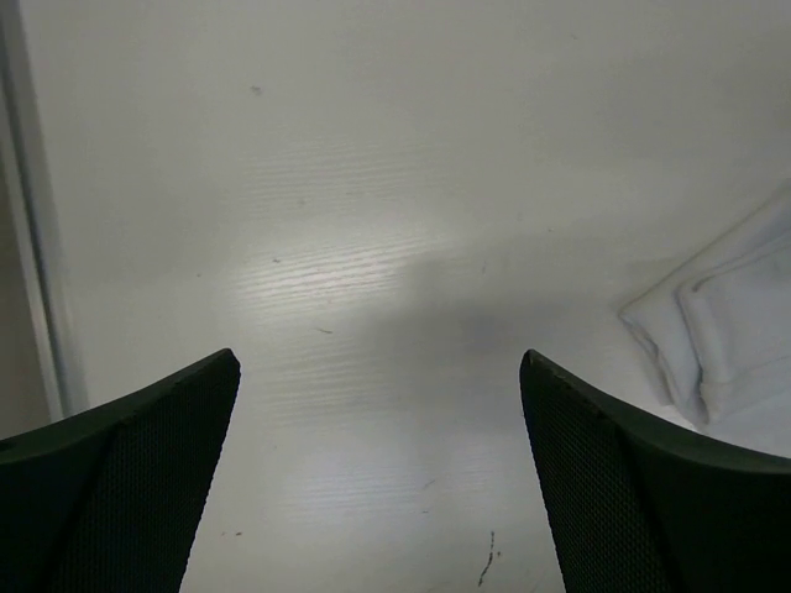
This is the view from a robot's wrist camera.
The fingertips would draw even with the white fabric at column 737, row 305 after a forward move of 12.0 centimetres.
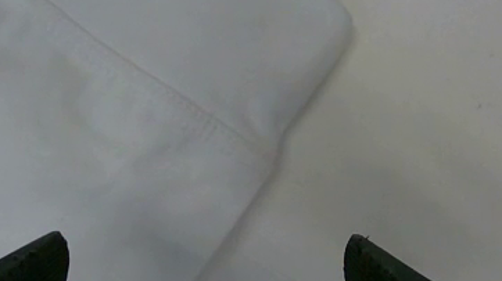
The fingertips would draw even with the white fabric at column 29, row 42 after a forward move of 9.6 centimetres.
